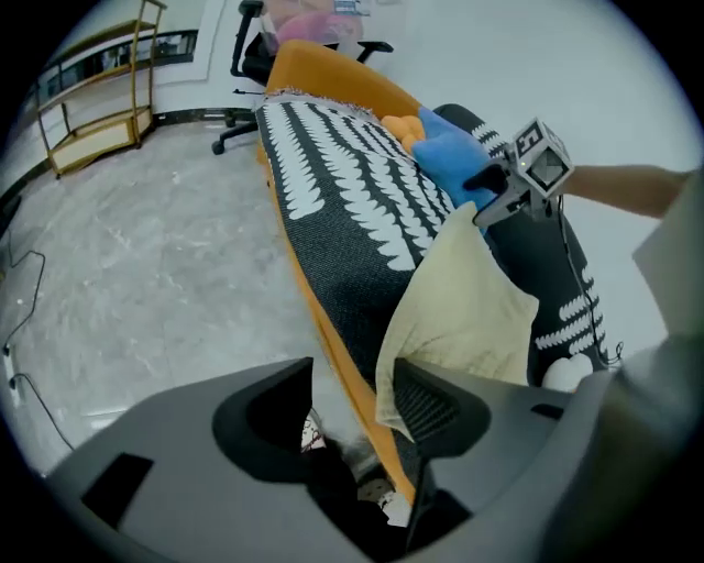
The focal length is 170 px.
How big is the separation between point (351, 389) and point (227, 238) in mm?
542

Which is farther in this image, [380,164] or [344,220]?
[380,164]

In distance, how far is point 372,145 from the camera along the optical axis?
28.8 centimetres

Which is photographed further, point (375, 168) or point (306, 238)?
point (375, 168)

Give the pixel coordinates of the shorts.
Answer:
(462, 309)

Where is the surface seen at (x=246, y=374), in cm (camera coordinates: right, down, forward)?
(-4.7, 4.2, 6.0)

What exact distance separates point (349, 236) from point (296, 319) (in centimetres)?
34.7

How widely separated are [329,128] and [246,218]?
1.337 ft

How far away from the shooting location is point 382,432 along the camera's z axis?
15.1 cm

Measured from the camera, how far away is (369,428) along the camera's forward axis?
16.7cm

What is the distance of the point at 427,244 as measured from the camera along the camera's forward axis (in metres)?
0.202

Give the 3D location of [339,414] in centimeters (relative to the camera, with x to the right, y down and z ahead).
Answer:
(-4.0, 37.6, 39.2)

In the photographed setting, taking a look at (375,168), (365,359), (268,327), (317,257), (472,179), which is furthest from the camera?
(268,327)

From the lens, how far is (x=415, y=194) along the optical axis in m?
0.247

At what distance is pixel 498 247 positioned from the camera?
1.389ft

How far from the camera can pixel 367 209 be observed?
0.180 meters

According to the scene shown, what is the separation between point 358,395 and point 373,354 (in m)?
0.070

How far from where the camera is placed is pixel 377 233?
0.169 meters
